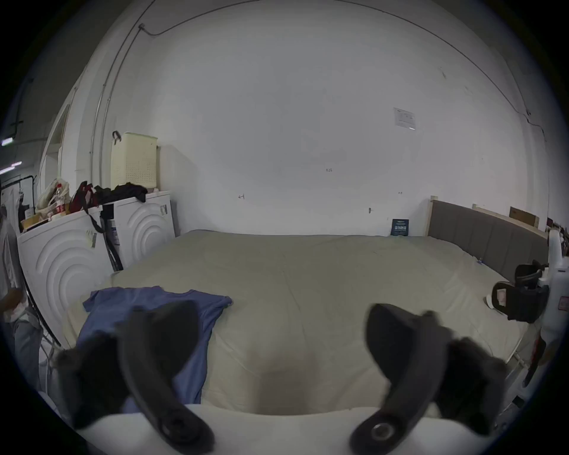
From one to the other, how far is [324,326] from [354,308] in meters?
0.11

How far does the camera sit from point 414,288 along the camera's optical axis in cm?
43.9

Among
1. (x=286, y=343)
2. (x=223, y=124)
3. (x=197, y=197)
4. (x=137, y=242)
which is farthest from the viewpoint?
(x=197, y=197)

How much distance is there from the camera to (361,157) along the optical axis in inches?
33.60

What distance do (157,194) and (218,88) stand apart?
0.81m

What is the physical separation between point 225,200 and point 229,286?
0.66 metres

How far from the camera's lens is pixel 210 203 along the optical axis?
3.421ft

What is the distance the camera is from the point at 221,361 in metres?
0.25

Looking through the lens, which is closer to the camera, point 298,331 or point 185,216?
point 298,331

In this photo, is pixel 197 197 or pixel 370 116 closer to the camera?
pixel 370 116

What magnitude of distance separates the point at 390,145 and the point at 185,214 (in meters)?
1.45

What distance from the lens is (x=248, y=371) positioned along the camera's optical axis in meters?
0.24

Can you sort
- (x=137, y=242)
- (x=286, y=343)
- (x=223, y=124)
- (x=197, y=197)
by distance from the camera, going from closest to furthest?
(x=286, y=343)
(x=137, y=242)
(x=223, y=124)
(x=197, y=197)

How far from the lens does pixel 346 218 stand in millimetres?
964

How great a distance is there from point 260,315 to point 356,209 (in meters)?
0.81

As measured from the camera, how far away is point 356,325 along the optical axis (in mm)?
342

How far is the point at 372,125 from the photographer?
78.5 cm

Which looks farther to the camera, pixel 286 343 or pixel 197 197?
pixel 197 197

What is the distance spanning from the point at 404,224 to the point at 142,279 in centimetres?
142.2

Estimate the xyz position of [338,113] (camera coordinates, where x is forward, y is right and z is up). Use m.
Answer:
(0.791, 0.310, 0.658)

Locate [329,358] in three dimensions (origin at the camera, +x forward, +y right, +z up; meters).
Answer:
(0.265, 0.091, -0.263)

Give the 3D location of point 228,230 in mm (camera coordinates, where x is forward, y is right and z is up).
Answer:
(1085, -381, -16)

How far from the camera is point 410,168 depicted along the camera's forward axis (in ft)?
2.68
